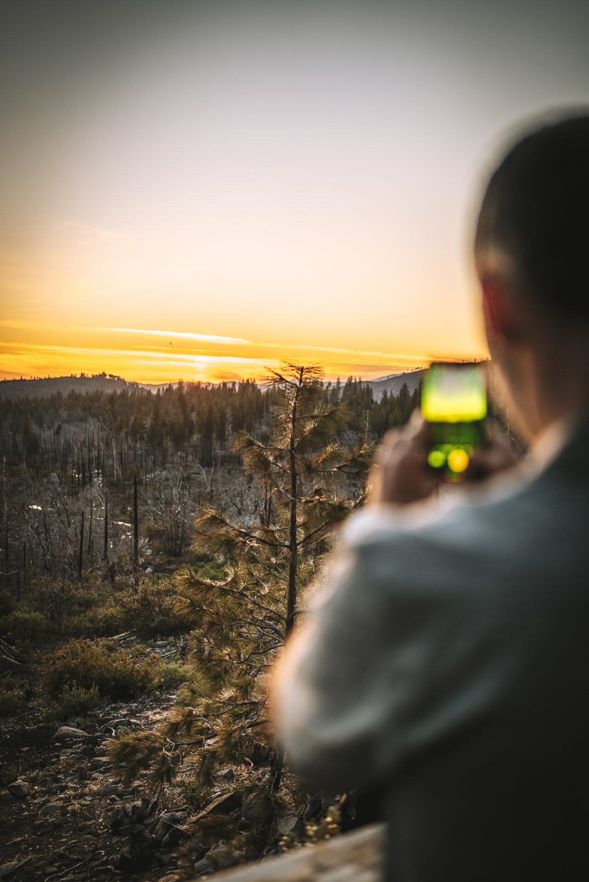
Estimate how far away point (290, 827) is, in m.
7.086
